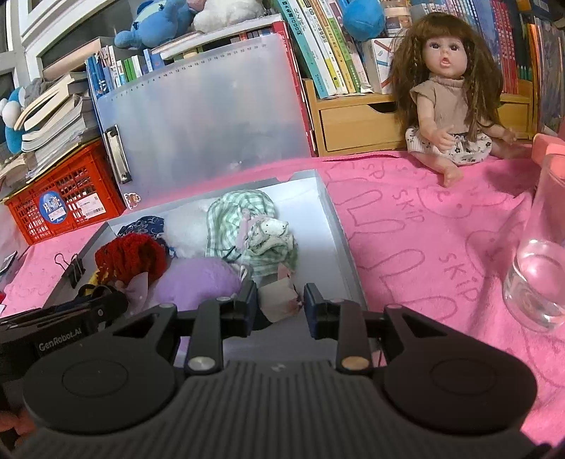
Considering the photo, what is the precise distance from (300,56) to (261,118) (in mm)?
138

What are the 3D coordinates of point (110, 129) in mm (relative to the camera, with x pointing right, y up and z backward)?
(-270, 152, -340)

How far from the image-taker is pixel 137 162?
37.6cm

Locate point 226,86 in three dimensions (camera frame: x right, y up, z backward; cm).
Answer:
(-7.8, 20.4, -34.7)

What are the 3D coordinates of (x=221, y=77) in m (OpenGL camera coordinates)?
(-0.085, 0.219, -0.341)

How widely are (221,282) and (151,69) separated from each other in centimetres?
38.2

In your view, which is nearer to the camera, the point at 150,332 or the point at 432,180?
the point at 150,332

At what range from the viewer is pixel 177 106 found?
1.166ft

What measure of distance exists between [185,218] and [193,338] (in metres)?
0.20

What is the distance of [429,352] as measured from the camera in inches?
2.15

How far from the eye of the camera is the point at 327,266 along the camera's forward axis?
20.7 cm

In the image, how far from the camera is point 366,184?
1.005ft

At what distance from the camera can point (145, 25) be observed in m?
0.32

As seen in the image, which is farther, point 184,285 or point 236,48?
point 236,48

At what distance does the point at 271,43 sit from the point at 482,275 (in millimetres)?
383

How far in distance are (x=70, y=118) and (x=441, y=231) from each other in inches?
21.72

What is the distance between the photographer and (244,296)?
0.359 feet

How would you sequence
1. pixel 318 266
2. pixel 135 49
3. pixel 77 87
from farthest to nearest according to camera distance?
1. pixel 135 49
2. pixel 77 87
3. pixel 318 266

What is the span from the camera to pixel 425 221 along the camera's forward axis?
0.23 m

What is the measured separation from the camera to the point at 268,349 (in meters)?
0.15

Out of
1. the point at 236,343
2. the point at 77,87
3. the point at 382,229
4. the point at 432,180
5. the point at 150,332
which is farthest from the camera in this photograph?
the point at 77,87

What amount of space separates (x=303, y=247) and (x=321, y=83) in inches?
12.41
